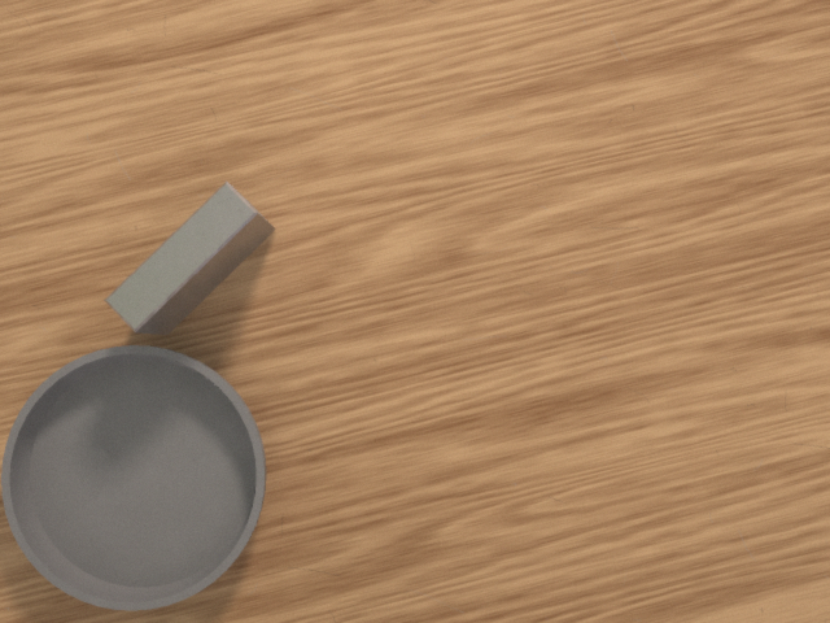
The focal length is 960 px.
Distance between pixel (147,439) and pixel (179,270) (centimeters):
7
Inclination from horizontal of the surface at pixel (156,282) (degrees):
0
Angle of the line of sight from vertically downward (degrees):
3
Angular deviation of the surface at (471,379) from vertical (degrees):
90
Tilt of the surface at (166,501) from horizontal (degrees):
0
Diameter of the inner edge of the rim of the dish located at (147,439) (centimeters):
9
